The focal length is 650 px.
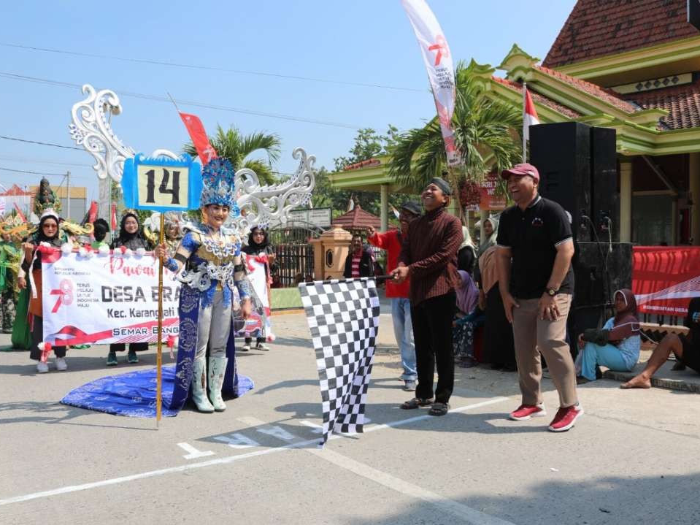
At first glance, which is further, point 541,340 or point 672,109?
point 672,109

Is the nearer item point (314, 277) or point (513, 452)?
point (513, 452)

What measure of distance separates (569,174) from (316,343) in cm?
435

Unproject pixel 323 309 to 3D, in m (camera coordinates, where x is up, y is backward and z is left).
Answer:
(-0.35, -4.90, 0.20)

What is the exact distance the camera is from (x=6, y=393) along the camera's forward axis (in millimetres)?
6782

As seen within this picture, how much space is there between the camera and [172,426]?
539 cm

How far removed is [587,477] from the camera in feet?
13.4

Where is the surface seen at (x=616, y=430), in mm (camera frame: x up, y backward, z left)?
(-1350, -5179, -2143)

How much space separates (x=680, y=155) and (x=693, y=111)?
308 centimetres

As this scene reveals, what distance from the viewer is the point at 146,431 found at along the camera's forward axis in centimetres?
528

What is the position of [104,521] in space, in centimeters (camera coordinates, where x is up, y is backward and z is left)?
(-139, -350, 132)

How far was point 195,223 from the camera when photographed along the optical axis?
5924 mm

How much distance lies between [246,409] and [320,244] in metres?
13.5

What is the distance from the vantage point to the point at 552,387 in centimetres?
683

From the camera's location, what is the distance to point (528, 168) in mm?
5388

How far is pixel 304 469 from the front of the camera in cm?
430

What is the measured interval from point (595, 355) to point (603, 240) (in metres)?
1.49

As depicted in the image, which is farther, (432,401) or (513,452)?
(432,401)

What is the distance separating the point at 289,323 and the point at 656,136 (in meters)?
9.70

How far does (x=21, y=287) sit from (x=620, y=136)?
1235 cm

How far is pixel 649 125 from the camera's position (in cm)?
1523

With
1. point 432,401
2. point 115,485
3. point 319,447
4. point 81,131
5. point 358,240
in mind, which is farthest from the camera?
point 81,131

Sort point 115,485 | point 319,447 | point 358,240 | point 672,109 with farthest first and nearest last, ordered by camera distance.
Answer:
1. point 672,109
2. point 358,240
3. point 319,447
4. point 115,485
